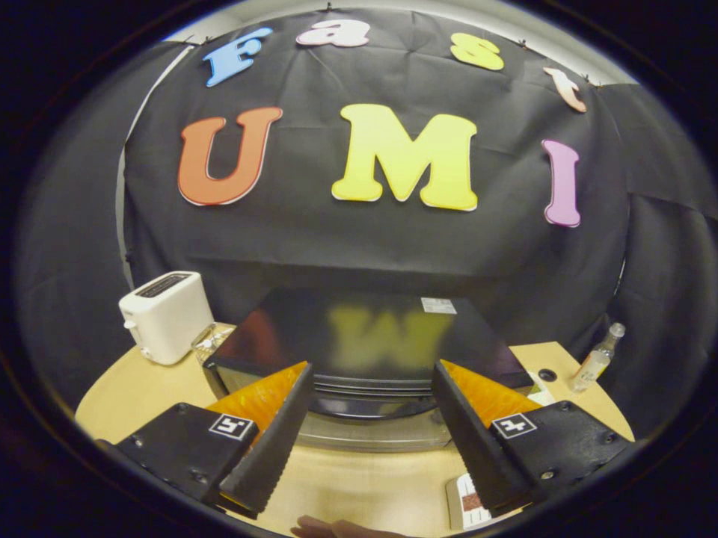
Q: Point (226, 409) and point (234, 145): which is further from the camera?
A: The farther one is point (234, 145).
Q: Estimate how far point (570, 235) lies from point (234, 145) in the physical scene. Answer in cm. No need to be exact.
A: It comes to 96 centimetres.
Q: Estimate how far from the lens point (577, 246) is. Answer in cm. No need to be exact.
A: 50 centimetres from the camera.
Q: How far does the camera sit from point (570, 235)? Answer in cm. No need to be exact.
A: I'd estimate 49 centimetres.
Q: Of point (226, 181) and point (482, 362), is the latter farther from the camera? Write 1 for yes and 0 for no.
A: 0
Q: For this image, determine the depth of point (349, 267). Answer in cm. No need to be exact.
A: It's 54 centimetres away.
